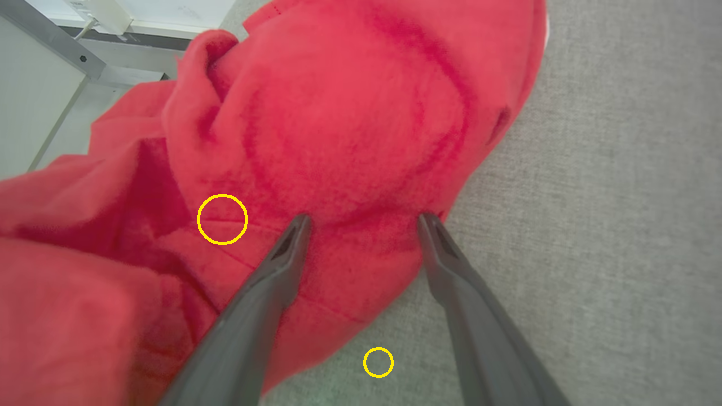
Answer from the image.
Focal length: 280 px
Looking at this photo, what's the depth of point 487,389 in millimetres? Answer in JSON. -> {"result_mm": 55}
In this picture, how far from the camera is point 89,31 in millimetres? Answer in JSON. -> {"result_mm": 526}
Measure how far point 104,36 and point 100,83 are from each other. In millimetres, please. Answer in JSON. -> {"result_mm": 143}
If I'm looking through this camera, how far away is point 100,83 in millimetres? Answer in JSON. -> {"result_mm": 493}
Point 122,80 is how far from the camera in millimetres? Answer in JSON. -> {"result_mm": 482}
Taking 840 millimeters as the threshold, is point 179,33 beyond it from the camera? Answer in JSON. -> {"result": false}
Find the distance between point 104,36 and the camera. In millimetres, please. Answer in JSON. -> {"result_mm": 538}
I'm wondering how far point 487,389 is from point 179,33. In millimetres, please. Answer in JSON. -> {"result_mm": 704}
